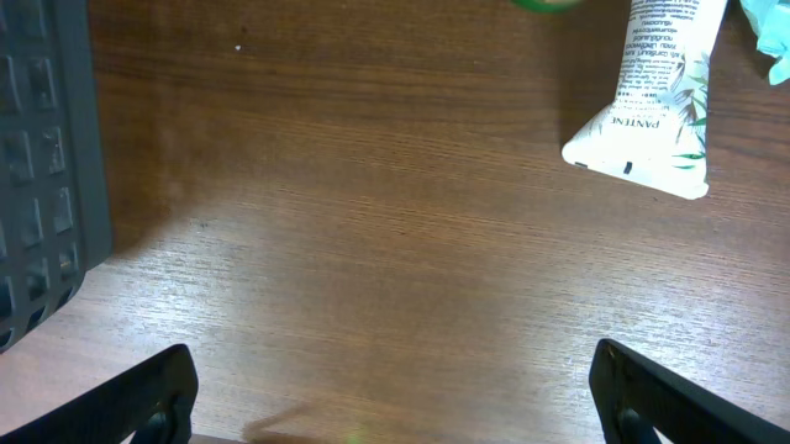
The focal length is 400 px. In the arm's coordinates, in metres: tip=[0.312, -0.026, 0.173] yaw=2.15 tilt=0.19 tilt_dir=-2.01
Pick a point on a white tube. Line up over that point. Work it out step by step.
White tube: pixel (640, 142)
Spot straight below the gripper: (422, 194)
Gap right in the image: about 0.112 m
Gap up in the image: about 0.041 m
Image right, in the arm's axes = (cos(yaw), sin(yaw)) = (cos(2.15), sin(2.15)) = (-0.547, 0.837)
Image up, in the arm's axes = (-sin(yaw), cos(yaw)) = (-0.837, -0.547)
Move = gap right * image right + gap up * image up = 0.112 * (-0.547, 0.837) + 0.041 * (-0.837, -0.547) = (-0.096, 0.071) m
Target = tip + move = (0.312, -0.026) + (-0.096, 0.071) = (0.216, 0.045) m
Distance to move = sqrt((-0.096)^2 + 0.071^2) = 0.119 m
Lined up before moving (within 0.02 m)? 0.119 >= 0.02, so no
